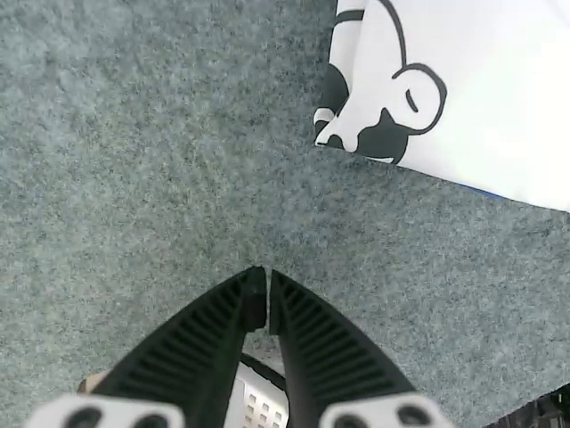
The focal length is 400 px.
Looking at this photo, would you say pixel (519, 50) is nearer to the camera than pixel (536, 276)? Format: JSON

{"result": true}

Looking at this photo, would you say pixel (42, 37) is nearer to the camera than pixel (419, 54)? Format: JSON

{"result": false}

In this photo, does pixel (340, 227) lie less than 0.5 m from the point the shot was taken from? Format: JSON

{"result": true}

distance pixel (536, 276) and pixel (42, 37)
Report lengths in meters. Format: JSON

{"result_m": 0.300}

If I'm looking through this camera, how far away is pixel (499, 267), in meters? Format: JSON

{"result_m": 0.238}

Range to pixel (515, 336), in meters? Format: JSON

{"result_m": 0.252}

